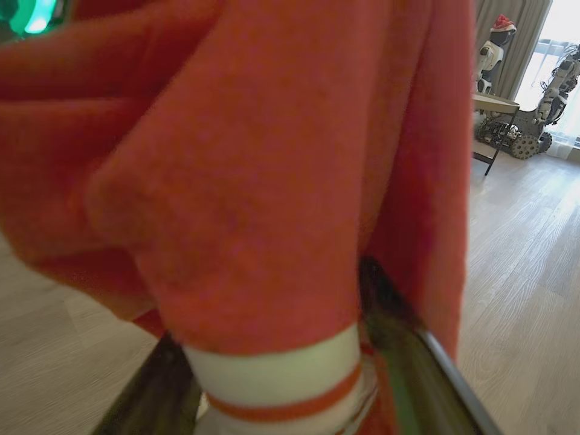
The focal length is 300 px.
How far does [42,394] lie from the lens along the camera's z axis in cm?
55.1

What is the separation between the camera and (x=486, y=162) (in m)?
2.088

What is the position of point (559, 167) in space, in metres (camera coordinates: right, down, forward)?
(2.328, -0.432, 2.518)

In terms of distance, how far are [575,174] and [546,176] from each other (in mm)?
452

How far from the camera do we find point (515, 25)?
275.2 centimetres

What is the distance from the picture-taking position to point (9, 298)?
2.363ft

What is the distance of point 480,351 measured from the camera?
74.9cm

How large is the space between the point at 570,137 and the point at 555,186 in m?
1.332

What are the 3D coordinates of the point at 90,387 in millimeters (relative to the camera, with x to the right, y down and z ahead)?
(-382, 326, 573)

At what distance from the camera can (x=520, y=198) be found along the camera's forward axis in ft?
5.753

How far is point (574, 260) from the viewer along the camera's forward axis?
3.930 feet

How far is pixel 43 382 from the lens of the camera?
22.46 inches

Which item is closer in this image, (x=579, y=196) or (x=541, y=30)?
(x=579, y=196)

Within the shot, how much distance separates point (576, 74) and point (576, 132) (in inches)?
26.54

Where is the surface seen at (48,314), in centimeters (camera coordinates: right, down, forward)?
(-56.2, 22.6, 69.8)

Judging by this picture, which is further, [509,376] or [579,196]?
[579,196]

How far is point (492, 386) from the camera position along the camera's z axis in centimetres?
66.8

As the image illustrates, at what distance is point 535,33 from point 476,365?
3394mm

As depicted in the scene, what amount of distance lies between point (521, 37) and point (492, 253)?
2816mm

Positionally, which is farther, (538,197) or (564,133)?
(564,133)

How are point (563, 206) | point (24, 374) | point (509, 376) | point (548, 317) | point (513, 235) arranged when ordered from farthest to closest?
1. point (563, 206)
2. point (513, 235)
3. point (548, 317)
4. point (509, 376)
5. point (24, 374)

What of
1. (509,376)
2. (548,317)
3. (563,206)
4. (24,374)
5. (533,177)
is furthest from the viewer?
(533,177)

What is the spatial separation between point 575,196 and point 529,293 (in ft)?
4.829
